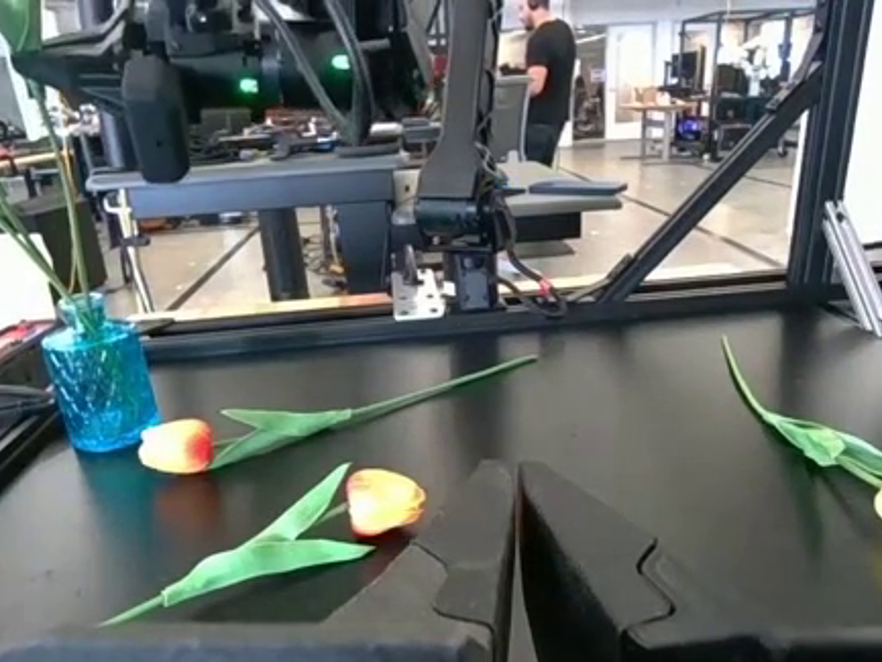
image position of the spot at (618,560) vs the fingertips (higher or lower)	lower
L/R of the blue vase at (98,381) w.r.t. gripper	left
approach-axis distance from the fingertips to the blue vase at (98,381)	33 centimetres
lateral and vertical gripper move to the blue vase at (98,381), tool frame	left 26 centimetres; down 11 centimetres
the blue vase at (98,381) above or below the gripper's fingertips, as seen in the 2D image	above
